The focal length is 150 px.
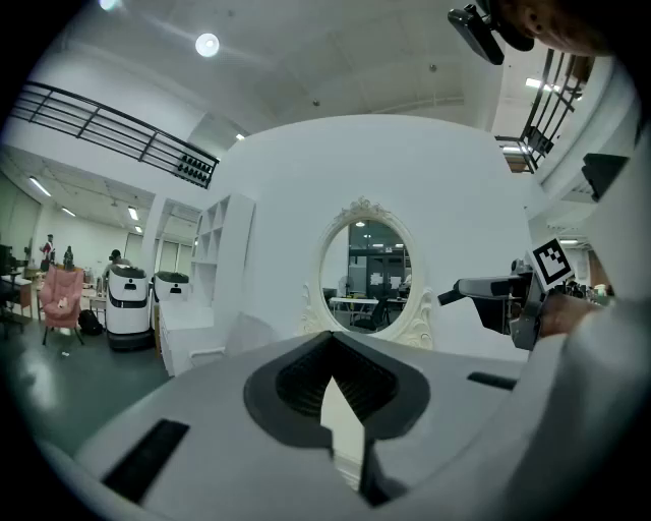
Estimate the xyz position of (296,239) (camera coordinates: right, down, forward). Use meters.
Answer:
(-0.203, -0.125, 0.988)

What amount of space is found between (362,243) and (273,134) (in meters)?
1.904

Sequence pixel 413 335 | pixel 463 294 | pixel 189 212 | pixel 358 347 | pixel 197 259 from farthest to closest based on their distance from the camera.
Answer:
pixel 189 212 → pixel 197 259 → pixel 413 335 → pixel 463 294 → pixel 358 347

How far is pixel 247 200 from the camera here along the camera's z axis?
4.209ft

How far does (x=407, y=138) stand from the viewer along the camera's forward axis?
71.1cm

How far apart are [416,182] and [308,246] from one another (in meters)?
0.687

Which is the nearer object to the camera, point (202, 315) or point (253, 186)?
point (202, 315)

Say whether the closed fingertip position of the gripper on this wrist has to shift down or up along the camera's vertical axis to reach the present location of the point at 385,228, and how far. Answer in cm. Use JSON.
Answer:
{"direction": "up", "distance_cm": 20.0}

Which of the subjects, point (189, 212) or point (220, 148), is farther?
point (220, 148)

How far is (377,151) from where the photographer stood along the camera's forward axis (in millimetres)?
792

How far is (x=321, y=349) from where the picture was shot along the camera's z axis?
3.56 inches

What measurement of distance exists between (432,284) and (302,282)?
675mm

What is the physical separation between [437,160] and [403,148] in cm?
21.2

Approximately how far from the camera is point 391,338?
1.887 ft

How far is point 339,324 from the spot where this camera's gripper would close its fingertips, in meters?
0.679

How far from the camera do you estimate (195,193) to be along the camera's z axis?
7.630 feet

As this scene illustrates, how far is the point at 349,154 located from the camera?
0.896 metres

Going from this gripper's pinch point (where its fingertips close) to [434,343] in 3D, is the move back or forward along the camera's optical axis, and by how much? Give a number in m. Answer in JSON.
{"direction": "forward", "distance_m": 0.384}

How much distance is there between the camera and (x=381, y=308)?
25.91 inches

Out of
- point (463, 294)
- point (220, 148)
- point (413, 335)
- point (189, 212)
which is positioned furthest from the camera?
point (220, 148)

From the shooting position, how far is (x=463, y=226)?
522mm

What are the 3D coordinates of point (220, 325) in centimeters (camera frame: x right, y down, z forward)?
(-84.0, 52.1, 100.6)

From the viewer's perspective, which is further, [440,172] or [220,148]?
[220,148]

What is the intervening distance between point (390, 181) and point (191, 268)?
217.6 cm

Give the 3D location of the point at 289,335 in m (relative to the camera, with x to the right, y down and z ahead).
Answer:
(-0.238, 0.479, 0.886)

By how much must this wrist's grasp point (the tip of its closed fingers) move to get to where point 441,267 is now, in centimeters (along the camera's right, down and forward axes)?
(45.9, -1.9, 43.3)

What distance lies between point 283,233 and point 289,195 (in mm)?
308
